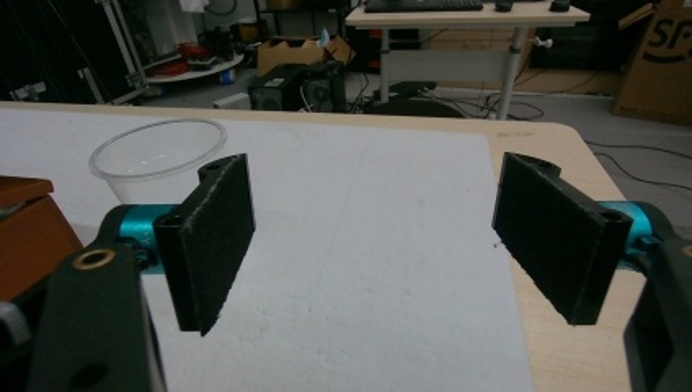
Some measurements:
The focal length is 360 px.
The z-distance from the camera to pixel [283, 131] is 42.2 centimetres.
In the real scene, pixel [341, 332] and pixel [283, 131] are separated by 28.0 centimetres, point to point.
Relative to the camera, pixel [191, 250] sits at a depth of 7.5 centimetres.
